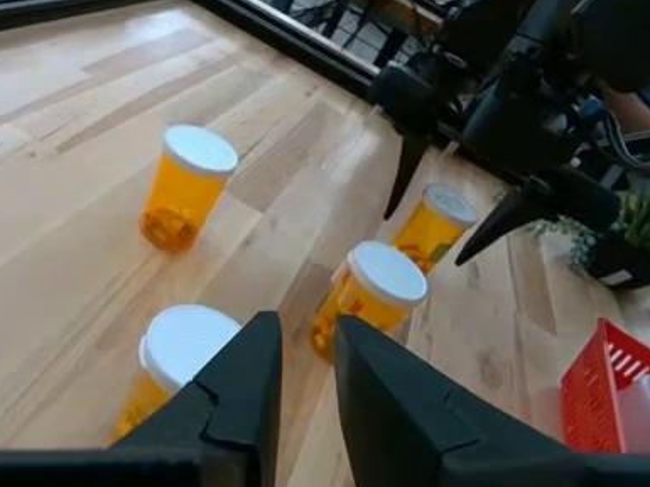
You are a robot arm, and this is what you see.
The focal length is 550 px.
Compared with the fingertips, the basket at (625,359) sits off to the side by 0.251 m to the right.
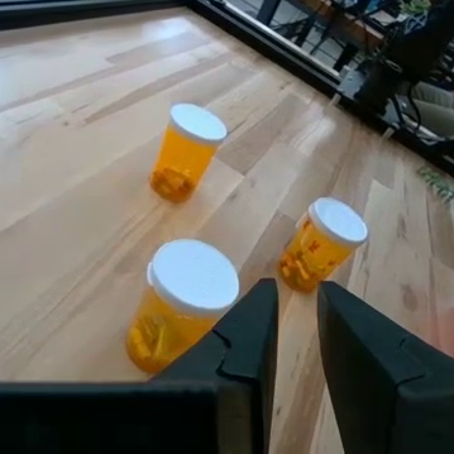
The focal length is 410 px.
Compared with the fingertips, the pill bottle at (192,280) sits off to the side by 0.045 m to the left.
